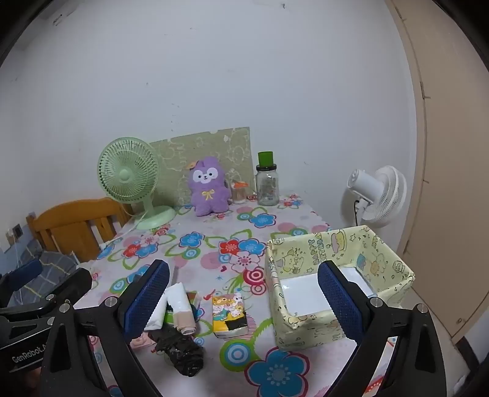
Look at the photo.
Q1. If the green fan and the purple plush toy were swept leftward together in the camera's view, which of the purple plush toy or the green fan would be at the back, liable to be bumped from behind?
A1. The purple plush toy.

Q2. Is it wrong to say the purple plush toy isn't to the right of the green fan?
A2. Yes.

